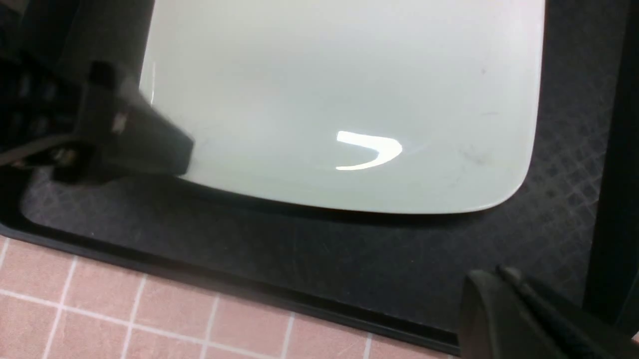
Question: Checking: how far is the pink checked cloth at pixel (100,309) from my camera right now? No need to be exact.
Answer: It's about 286 mm away.

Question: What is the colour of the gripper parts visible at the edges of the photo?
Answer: Black

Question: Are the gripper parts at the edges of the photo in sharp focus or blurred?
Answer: Blurred

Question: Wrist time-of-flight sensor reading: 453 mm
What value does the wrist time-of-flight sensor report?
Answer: The wrist time-of-flight sensor reports 453 mm.

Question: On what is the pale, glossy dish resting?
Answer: It is resting in a dark container with a textured base.

